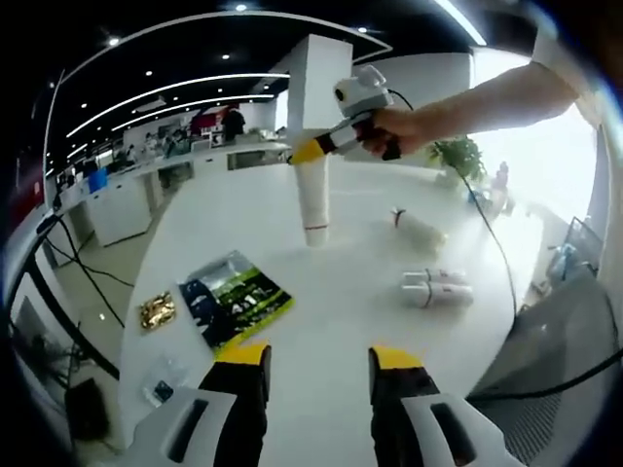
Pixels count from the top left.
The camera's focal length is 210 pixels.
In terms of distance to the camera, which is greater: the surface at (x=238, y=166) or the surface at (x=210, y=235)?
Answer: the surface at (x=238, y=166)
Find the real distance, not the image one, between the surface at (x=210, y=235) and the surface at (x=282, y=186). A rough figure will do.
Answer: about 14in
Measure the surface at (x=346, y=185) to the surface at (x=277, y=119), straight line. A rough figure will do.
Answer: about 194in
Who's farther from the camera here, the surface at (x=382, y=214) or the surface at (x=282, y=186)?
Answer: the surface at (x=282, y=186)
